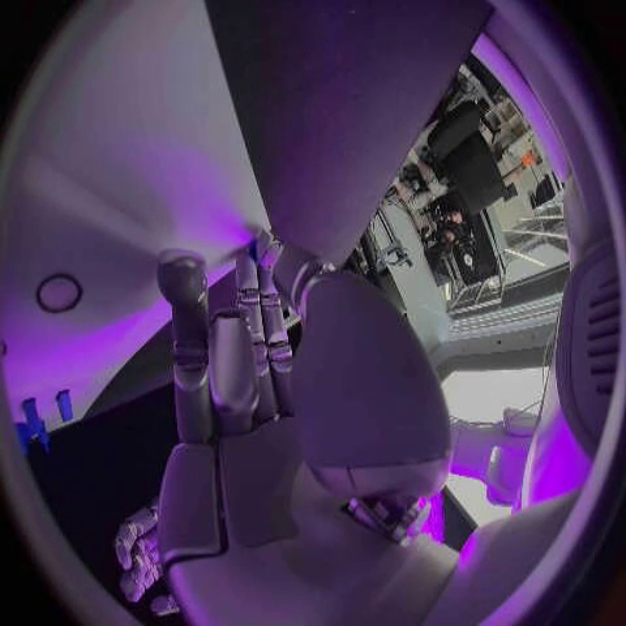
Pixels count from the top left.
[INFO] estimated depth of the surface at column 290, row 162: 74mm
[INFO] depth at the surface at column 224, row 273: 123mm
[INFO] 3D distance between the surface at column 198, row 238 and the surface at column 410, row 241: 3218mm
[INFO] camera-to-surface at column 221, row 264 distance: 107mm
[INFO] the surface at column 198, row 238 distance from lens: 73mm
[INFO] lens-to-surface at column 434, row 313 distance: 2674mm
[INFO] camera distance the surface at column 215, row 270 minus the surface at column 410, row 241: -2480mm
